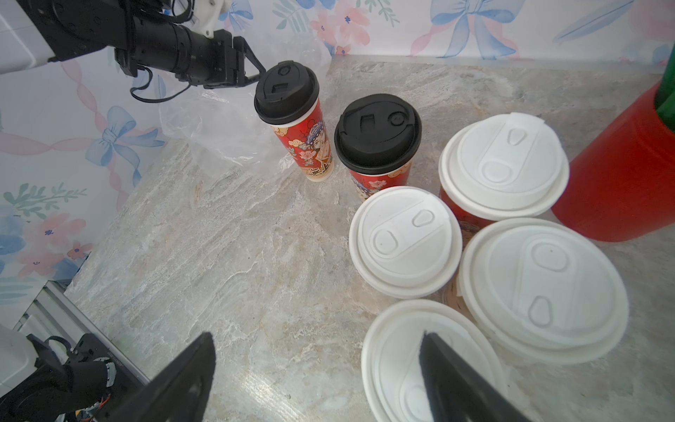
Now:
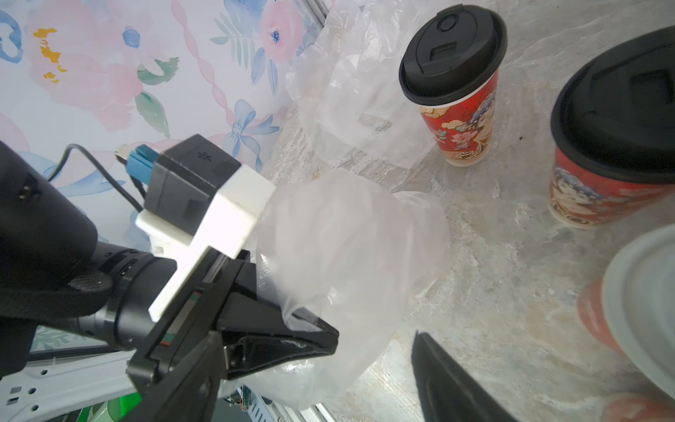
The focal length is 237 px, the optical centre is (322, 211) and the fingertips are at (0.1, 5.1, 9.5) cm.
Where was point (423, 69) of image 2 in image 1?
[266, 97]
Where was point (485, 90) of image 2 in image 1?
[311, 119]
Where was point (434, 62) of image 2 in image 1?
[273, 94]
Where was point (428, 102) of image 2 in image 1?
[272, 122]
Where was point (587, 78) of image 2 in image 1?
[344, 115]
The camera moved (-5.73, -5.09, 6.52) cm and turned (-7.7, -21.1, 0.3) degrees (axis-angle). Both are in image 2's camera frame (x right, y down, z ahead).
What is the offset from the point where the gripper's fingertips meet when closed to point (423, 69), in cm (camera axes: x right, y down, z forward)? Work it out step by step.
Match in image 1: (266, 97)
Lens distortion: small
Corrected for the turn = (266, 97) rotated by (7.7, 21.1, -0.3) degrees = (353, 57)
Parallax in x = 353 − 423 = -70 px
Pixels from centre = 353 − 322 = 31 px
Depth = (focal length × move right − pixels from centre × move ahead) ÷ parallax = (237 × (-5.73) − 31 × 6.52) ÷ (-70) = (-1358.01 − 202.12) ÷ (-70) = -1560.13 ÷ (-70) = 22.3 cm
Right of the camera ≈ 9.6 cm
Down from the camera ≈ -12.5 cm
Offset = (right, down, depth) − fingertips = (9.6, -12.5, 22.3) − (0.1, 5.1, 9.5) = (9.5, -17.6, 12.8) cm
Between the fingers? no
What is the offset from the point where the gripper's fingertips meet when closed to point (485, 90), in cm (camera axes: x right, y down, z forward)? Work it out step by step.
Match in image 1: (311, 119)
Lens distortion: small
Corrected for the turn = (311, 119) rotated by (7.7, 21.1, -0.3) degrees = (403, 73)
Parallax in x = 403 − 485 = -82 px
Pixels from centre = 403 − 322 = 81 px
Depth = (focal length × move right − pixels from centre × move ahead) ÷ parallax = (237 × (-5.73) − 81 × 6.52) ÷ (-82) = (-1358.01 − 528.12) ÷ (-82) = -1886.13 ÷ (-82) = 23.0 cm
Right of the camera ≈ 15.9 cm
Down from the camera ≈ -11.0 cm
Offset = (right, down, depth) − fingertips = (15.9, -11.0, 23.0) − (0.1, 5.1, 9.5) = (15.8, -16.1, 13.5) cm
Between the fingers? no
